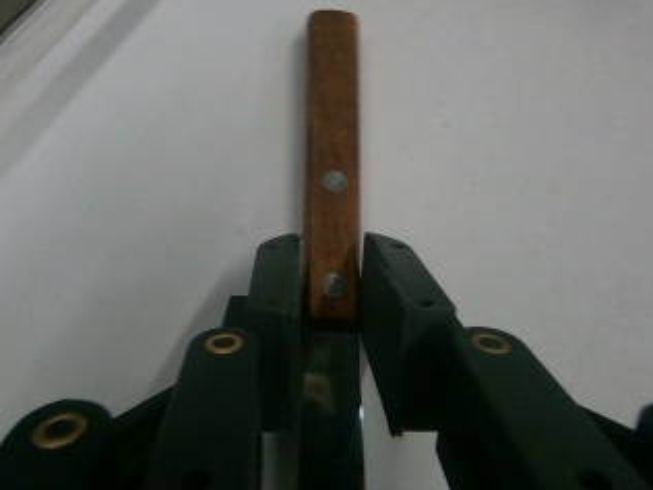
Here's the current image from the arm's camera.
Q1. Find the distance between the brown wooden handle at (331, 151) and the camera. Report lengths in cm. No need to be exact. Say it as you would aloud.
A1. Ten centimetres.

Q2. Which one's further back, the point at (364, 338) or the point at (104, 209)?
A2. The point at (104, 209).

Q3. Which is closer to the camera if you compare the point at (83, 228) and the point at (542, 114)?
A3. The point at (83, 228).

